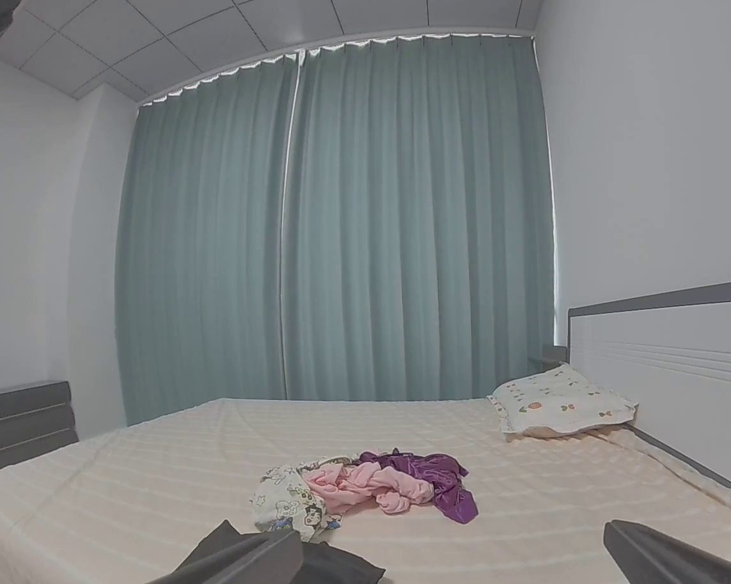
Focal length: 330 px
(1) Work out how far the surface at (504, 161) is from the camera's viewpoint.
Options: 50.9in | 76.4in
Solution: 76.4in
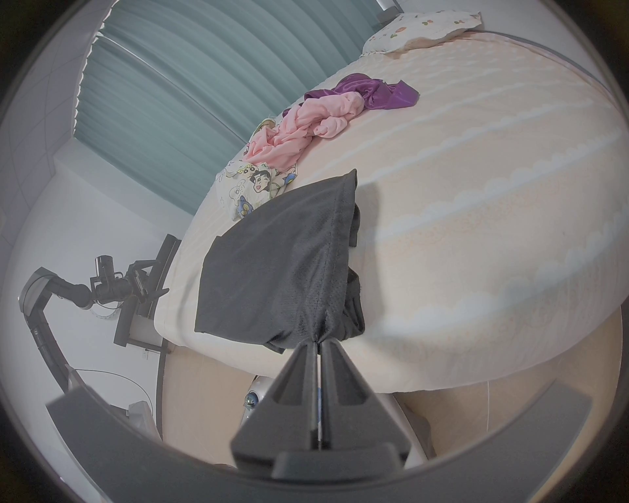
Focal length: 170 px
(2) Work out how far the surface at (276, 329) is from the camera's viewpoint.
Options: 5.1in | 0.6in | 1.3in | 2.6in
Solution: 5.1in
